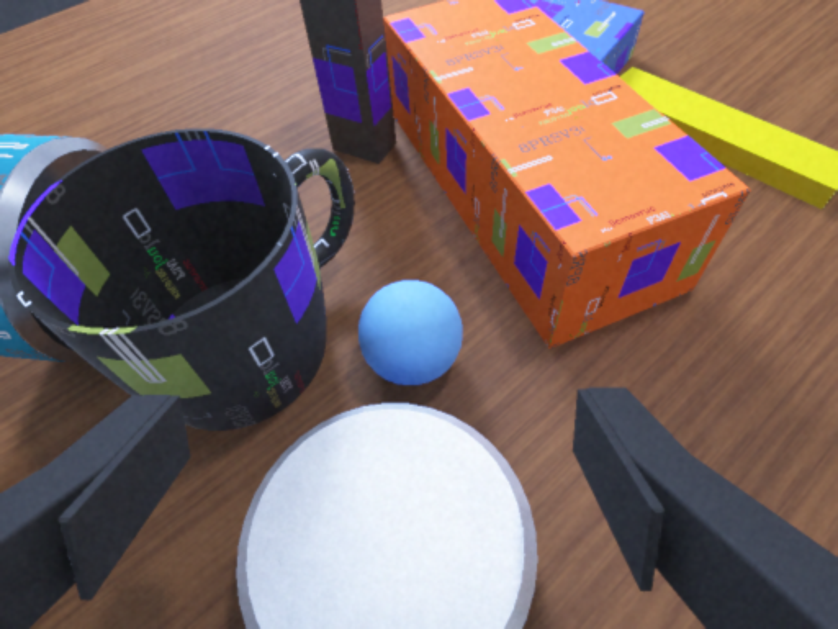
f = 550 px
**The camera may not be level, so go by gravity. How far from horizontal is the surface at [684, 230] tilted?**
approximately 90 degrees

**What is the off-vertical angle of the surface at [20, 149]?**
approximately 77 degrees

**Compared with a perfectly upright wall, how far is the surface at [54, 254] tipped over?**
approximately 1 degree

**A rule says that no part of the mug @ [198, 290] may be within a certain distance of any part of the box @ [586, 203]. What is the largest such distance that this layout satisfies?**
approximately 5.1 cm

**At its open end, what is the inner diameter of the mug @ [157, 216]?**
approximately 8.4 cm

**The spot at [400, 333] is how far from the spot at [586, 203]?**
approximately 7.9 cm

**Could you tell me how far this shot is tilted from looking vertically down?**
approximately 35 degrees

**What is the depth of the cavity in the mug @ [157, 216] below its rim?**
approximately 7.6 cm

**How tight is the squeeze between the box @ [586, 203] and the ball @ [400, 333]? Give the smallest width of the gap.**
approximately 3.2 cm

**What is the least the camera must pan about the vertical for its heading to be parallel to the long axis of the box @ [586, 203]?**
approximately 18 degrees

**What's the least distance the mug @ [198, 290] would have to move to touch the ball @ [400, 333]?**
approximately 1.4 cm

